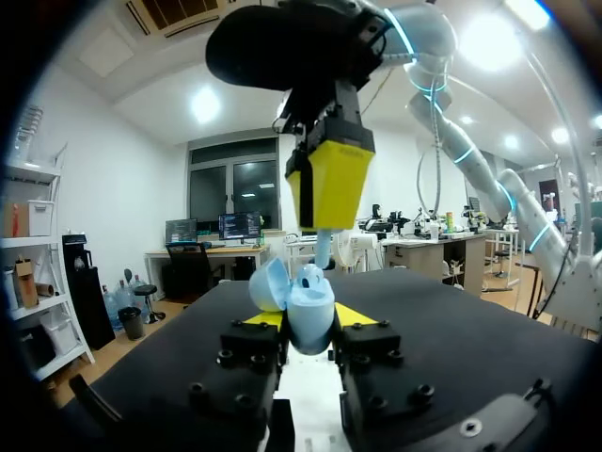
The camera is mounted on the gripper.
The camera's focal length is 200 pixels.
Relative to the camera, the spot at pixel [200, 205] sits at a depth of 9.4 feet.
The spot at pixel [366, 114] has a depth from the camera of 7.9 feet.
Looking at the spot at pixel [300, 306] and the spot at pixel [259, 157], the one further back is the spot at pixel [259, 157].
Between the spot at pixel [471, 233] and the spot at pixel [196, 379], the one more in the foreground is the spot at pixel [196, 379].
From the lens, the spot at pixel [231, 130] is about 8.6 feet away.
